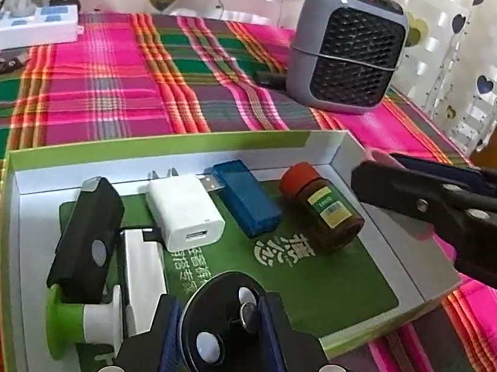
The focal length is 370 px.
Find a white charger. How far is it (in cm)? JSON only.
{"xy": [184, 218], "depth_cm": 19.3}
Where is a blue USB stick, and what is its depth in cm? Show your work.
Position in the image: (250, 197)
Opposite edges: (217, 163), (270, 231)
Size in pixels = sqrt((270 - 217)^2 + (231 - 163)^2) = 86 px
True size ≈ 5.5 cm
Distance from the camera = focal length * true size / size in pixels = 370 * 5.5 / 86 = 23.7 cm
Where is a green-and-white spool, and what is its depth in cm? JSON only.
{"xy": [79, 323], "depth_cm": 13.8}
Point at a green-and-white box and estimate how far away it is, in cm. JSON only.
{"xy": [19, 257], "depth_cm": 17.5}
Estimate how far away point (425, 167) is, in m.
0.15
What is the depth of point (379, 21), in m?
0.28
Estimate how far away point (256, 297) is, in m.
0.12
